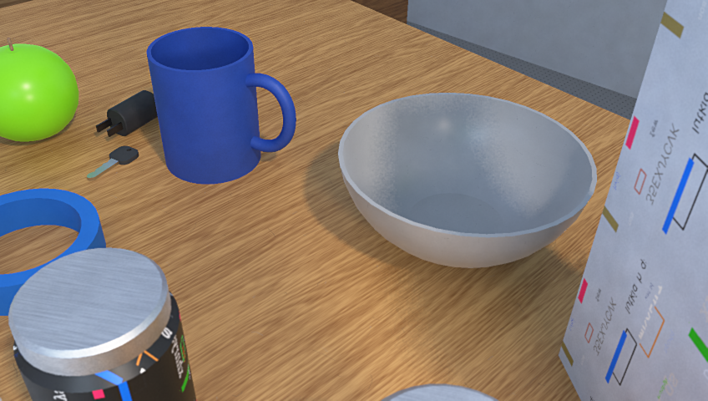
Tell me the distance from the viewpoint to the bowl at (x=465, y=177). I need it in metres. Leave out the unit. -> 0.530
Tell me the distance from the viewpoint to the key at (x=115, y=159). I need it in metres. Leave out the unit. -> 0.549
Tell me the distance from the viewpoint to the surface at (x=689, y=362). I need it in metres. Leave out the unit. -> 0.278
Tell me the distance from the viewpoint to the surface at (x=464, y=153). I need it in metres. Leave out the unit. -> 0.533
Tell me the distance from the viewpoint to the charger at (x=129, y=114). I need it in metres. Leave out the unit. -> 0.572
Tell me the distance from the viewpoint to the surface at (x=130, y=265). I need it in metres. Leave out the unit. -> 0.306
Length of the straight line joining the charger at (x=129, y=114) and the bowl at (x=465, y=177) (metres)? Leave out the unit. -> 0.281
